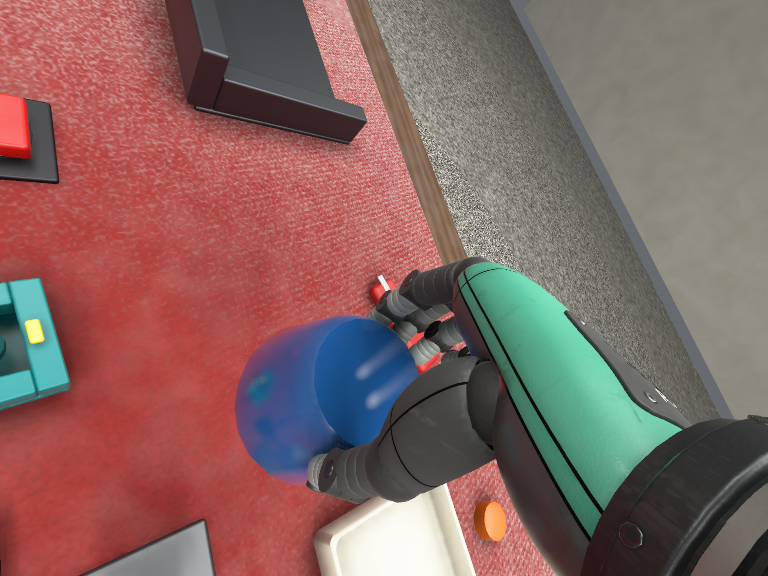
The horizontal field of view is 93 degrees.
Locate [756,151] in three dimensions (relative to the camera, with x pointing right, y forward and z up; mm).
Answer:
(4387, 4267, 1608)

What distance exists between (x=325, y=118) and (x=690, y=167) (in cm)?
598.7

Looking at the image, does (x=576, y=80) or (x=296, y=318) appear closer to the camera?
(x=296, y=318)

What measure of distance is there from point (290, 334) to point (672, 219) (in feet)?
20.385

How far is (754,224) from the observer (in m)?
4.326

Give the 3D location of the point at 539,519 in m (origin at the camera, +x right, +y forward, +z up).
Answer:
(0.030, 0.070, -0.045)

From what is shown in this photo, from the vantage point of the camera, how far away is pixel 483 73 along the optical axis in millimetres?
3726

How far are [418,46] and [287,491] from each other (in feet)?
11.384

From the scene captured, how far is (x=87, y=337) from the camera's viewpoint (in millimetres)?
306

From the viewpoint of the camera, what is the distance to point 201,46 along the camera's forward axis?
1.273 feet

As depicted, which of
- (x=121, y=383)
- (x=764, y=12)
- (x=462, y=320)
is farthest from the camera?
(x=764, y=12)

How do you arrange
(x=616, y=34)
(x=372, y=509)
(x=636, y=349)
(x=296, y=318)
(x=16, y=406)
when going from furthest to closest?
1. (x=616, y=34)
2. (x=636, y=349)
3. (x=296, y=318)
4. (x=372, y=509)
5. (x=16, y=406)

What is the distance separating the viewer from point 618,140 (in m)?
5.288

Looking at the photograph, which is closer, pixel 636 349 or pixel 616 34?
pixel 636 349

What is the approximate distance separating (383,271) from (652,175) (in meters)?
6.018

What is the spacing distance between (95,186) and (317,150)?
0.296 metres

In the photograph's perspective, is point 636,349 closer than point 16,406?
No

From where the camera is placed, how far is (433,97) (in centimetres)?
282.3

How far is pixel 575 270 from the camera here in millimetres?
3254

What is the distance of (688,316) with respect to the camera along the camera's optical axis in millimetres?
4852

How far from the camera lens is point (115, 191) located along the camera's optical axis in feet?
1.190

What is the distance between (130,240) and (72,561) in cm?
26.0

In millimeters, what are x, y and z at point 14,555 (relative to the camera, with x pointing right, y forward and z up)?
(-246, 241, -178)
